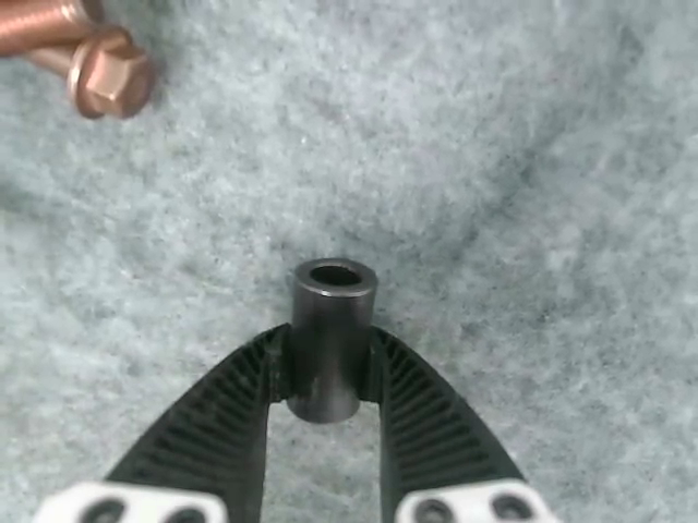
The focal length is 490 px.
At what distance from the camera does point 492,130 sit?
122 mm

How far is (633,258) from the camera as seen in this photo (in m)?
0.13

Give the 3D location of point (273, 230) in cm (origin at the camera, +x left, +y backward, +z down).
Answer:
(2.1, -12.3, -0.8)

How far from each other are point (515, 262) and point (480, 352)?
0.03m

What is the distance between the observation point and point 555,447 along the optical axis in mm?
139

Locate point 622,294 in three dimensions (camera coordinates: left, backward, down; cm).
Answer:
(-7.1, -13.2, 0.9)

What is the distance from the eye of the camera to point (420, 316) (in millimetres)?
129

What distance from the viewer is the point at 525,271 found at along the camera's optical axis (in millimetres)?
129

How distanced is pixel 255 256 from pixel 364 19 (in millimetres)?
62

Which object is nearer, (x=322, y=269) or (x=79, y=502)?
(x=79, y=502)

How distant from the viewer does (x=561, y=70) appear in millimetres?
120

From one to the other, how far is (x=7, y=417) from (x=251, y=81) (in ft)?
0.35

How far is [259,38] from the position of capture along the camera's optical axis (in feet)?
0.38

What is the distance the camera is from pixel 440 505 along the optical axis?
7.3 centimetres

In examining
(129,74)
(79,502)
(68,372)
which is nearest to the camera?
(79,502)

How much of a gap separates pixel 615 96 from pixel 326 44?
0.07 meters

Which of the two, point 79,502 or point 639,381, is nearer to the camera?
point 79,502

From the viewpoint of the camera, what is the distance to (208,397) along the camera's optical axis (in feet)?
0.32

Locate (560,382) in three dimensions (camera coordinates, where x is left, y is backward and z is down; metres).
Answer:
(-0.055, -0.136, 0.033)

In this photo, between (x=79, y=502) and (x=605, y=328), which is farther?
(x=605, y=328)

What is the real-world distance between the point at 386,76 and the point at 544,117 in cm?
4.0

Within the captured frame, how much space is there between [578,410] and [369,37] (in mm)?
113

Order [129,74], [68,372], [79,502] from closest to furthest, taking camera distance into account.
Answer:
[79,502] → [129,74] → [68,372]
